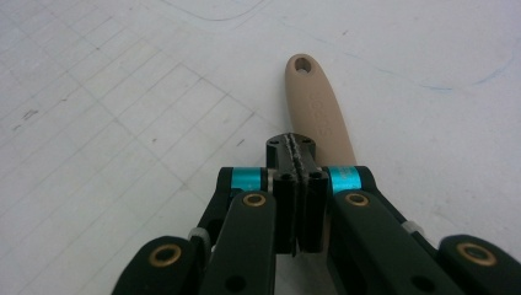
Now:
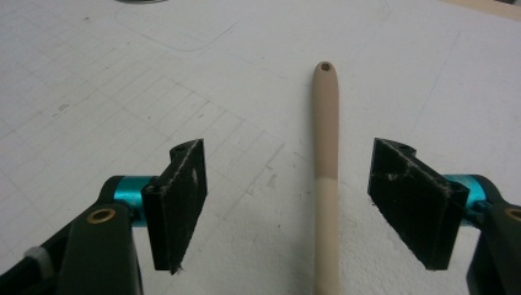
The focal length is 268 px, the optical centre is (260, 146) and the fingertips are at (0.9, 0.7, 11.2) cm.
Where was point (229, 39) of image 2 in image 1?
[285, 0]
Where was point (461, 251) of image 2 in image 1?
out of view
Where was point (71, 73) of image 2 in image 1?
[49, 56]
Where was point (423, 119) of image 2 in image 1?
out of view
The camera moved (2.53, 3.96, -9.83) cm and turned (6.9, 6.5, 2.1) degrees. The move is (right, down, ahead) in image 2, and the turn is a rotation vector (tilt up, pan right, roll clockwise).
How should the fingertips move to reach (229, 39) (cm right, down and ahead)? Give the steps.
Match in image 1: (285, 0)
Lens distortion: small
With the camera's turn undone = (285, 0) rotated by (-6.9, -6.5, -2.1) degrees = (249, 40)
Shift in x = 249 − 229 = 20 px
Pixels from centre = 249 − 260 = -11 px
Depth = (focal length × move right − pixels from centre × move ahead) ÷ shift = (268 × 2.53 − (-11) × (-9.83)) ÷ 20 = (678.04 − 108.13) ÷ 20 = 569.91 ÷ 20 = 28.5 cm
Right of the camera = (x − centre x) × depth ÷ focal length = (229 − 260) × 28.5 ÷ 268 = -3.3 cm
Down from the camera = (y − centre y) × depth ÷ focal length = (39 − 146) × 28.5 ÷ 268 = -11.4 cm
From the fingertips = (right, down, depth) − fingertips = (-3.3, -11.4, 28.5) − (0.9, 0.7, 11.2) = (-4.2, -12.1, 17.3) cm
Between the fingers? no
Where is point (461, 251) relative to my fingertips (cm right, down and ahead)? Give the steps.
Match in image 1: out of view, so can't triangulate
Depth by eye ≈ 15.7 cm
Right of the camera = (x − centre x) × depth ÷ focal length = (461 − 260) × 15.7 ÷ 268 = 11.8 cm
Down from the camera = (y − centre y) × depth ÷ focal length = (251 − 146) × 15.7 ÷ 268 = 6.2 cm
From the fingertips = (right, down, depth) − fingertips = (11.8, 6.2, 15.7) − (0.9, 0.7, 11.2) = (10.9, 5.5, 4.5) cm
Between the fingers? no
